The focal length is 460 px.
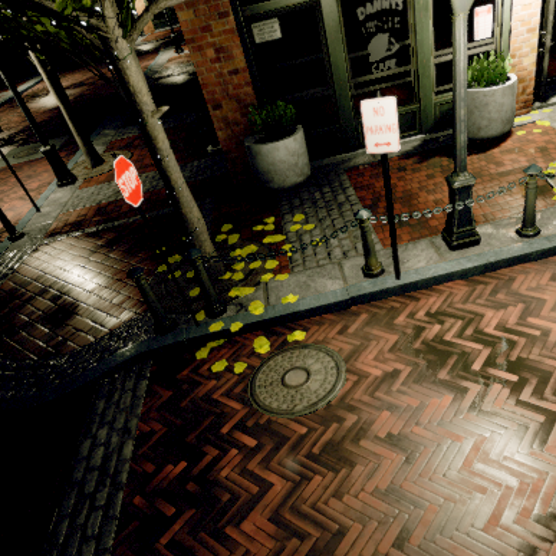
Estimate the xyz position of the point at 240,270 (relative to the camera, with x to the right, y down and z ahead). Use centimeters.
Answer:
(-47, -5, 656)

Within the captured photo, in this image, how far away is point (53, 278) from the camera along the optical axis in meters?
7.99

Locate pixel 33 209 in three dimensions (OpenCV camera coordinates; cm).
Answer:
(-515, -135, 1106)

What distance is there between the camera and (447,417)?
376 cm

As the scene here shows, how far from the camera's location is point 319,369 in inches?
185

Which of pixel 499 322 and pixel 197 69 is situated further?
pixel 197 69

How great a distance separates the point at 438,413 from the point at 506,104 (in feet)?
20.4

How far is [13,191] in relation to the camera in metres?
13.2

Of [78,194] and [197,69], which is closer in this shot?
[197,69]

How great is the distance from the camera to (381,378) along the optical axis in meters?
4.37

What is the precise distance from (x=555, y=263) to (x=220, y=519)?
4.59 m

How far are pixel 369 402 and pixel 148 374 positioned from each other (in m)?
2.65

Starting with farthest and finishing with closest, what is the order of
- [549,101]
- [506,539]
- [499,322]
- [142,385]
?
[549,101], [142,385], [499,322], [506,539]

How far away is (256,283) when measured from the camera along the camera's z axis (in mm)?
6166

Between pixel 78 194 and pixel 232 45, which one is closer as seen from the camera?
pixel 232 45

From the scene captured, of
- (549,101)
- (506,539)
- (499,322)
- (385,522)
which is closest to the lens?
(506,539)

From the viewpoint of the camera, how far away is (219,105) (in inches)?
338

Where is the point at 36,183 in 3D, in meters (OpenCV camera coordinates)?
(-6.10, -2.28, 13.37)

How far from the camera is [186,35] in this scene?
8.06 meters

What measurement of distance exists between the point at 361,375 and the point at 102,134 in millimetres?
13754

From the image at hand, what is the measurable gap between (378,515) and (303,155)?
6406mm

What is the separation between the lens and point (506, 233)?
18.6 feet

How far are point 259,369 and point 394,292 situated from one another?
1846 millimetres
